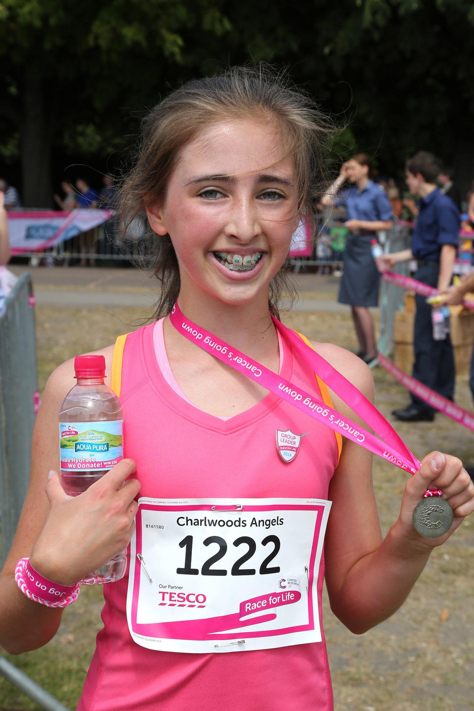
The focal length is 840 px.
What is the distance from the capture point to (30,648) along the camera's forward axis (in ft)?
5.57

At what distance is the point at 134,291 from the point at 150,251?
493 inches

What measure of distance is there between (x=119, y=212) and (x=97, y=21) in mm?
17305

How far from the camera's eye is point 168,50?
18.0 m

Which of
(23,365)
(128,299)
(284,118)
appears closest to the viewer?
(284,118)

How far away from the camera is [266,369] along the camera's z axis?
173cm

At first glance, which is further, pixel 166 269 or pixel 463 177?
pixel 463 177

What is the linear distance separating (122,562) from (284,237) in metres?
0.73

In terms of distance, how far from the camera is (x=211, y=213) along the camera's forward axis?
65.6 inches

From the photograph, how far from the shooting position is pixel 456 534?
520cm

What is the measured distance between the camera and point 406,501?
5.24 feet

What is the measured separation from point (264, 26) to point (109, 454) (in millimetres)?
19107

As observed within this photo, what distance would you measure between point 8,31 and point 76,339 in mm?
11181

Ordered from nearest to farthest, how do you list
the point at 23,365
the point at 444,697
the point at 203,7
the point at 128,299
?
the point at 444,697 < the point at 23,365 < the point at 128,299 < the point at 203,7

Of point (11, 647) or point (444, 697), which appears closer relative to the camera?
point (11, 647)

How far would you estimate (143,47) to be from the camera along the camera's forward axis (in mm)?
18500

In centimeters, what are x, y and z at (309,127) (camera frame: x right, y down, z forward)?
(16, -51, 190)

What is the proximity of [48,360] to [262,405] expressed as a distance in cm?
794

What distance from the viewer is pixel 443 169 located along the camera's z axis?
1474cm

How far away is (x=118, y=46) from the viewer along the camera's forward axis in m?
18.6

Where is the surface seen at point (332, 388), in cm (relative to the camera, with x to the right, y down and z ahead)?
(20, 7, 178)

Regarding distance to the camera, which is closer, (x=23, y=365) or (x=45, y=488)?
(x=45, y=488)

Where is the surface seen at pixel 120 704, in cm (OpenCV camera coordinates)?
(-22, 66, 160)
